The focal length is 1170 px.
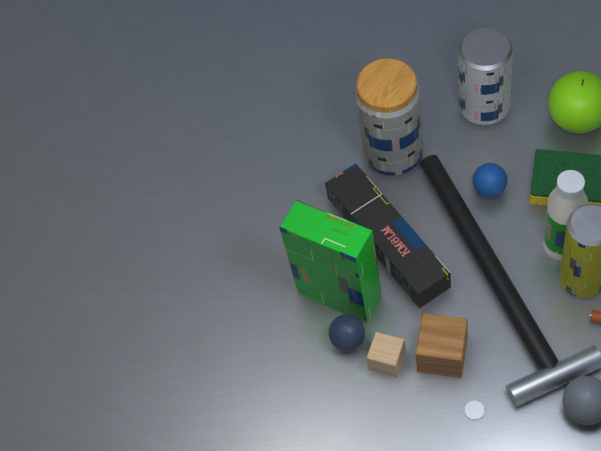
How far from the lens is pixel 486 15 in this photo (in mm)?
1587

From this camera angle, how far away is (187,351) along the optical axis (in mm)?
1392

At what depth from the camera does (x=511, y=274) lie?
1.388 meters

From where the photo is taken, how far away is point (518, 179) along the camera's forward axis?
145.2cm

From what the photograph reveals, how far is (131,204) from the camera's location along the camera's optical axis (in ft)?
4.940

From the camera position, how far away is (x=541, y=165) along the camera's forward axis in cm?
142.6

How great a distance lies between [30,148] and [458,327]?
63.6 cm

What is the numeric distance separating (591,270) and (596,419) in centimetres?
16.5

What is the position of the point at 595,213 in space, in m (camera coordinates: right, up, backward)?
(0.321, 0.013, -1.263)

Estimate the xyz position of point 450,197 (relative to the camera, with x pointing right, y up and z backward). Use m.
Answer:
(0.183, 0.034, -1.422)

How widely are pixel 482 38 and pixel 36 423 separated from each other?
2.300ft

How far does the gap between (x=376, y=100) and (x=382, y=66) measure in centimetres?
4.9

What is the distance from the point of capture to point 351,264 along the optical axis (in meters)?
1.258

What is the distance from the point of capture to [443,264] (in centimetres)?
136.3

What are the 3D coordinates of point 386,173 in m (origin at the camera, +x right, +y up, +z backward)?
(0.109, 0.066, -1.468)

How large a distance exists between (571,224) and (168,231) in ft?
1.674

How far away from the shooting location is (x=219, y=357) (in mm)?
1382

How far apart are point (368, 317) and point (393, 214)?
0.131 m
